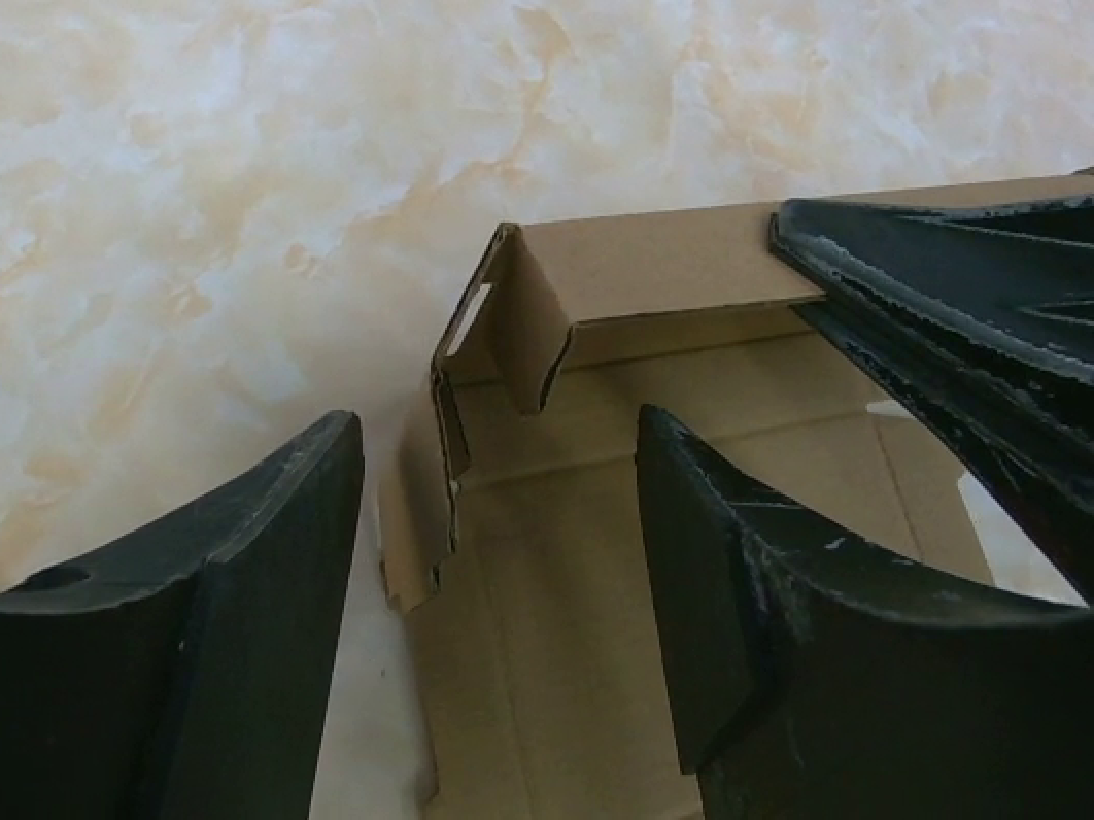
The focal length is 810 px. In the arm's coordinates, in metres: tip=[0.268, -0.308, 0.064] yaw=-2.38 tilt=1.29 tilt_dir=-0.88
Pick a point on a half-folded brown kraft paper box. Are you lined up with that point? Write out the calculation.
Half-folded brown kraft paper box: at (645, 275)
Spot straight below the gripper: (495, 430)
Offset right in the image ≈ 0.015 m
Offset up in the image ≈ 0.016 m
Image right, in the arm's axes = (cos(yaw), sin(yaw)) = (cos(-2.38), sin(-2.38)) = (-0.724, -0.690)
Image up, in the arm's axes = (-sin(yaw), cos(yaw)) = (0.690, -0.724)
Move = offset right × image right + offset up × image up = 0.015 × (-0.724, -0.690) + 0.016 × (0.690, -0.724) = (0.000, -0.022) m
New position = tip + move = (0.268, -0.308) + (0.000, -0.022) = (0.268, -0.330) m
Distance to move = √(0.000² + (-0.022)²) = 0.022 m
Lined up (within 0.02 m)? 0.022 ≥ 0.02, so no
